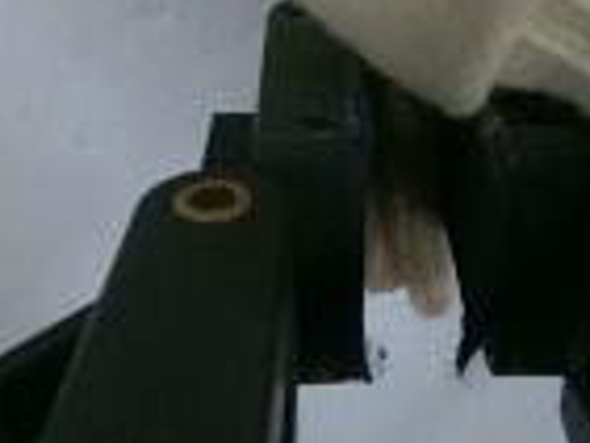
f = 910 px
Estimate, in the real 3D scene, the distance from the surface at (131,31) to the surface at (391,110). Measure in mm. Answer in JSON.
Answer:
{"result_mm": 64}
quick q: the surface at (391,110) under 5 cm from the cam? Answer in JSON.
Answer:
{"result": false}
